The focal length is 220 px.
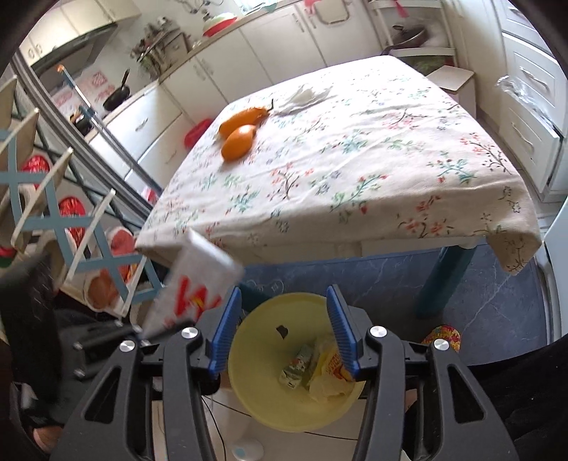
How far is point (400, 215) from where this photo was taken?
5.59 inches

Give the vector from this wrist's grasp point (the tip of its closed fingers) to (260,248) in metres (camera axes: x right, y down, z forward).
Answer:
(-0.023, -0.027, 0.069)

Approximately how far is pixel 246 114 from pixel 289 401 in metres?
0.536

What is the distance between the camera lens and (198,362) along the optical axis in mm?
65

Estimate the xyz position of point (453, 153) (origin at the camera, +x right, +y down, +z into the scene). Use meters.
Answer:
(0.144, -0.072, 0.133)

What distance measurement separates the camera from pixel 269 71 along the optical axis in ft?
3.513

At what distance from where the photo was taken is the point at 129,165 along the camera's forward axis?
0.670 metres

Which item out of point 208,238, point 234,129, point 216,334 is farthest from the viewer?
point 234,129

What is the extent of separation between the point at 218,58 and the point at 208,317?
1.548 metres

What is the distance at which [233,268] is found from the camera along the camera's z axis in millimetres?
196

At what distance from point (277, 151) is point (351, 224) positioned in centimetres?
15.1

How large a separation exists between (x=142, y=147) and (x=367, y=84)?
4.447 ft

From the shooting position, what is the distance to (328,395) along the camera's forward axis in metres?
0.344

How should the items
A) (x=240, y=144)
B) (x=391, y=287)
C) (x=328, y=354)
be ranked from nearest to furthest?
(x=240, y=144) < (x=328, y=354) < (x=391, y=287)

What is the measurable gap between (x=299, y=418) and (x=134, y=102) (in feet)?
5.584

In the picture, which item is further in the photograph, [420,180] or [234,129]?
[234,129]

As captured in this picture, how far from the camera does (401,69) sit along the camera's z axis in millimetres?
274

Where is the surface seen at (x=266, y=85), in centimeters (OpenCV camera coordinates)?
(-11.4, -98.7, 116.4)

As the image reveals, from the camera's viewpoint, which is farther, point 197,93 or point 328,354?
point 197,93

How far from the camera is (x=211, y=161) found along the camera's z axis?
0.341 metres

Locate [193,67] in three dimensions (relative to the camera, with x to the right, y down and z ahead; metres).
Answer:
(-0.613, -1.159, 1.052)

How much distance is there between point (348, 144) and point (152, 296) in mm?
543

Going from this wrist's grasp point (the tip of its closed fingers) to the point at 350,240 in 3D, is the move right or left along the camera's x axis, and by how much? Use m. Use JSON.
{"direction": "right", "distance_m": 0.051}

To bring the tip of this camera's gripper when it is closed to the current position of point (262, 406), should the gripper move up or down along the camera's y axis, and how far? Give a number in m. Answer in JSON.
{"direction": "down", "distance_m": 0.231}

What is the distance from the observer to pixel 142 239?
11.45 inches

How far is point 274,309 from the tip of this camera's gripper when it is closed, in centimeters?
23.5

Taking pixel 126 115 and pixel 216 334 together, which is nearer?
pixel 216 334
